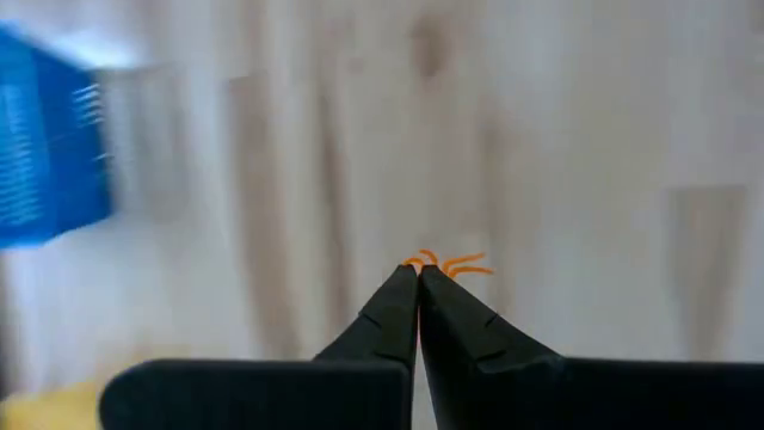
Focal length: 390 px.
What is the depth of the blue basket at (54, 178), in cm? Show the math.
True span ≈ 13.2 cm
Edge pixels: (56, 57), (56, 235)
Span in the image = 235 − 57 = 178 px
Distance = focal length × true span / span in the image = 390 × 13.2 / 178 = 28.9 cm
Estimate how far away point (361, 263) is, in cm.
25.5
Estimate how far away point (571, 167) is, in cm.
20.9
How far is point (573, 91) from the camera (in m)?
0.204
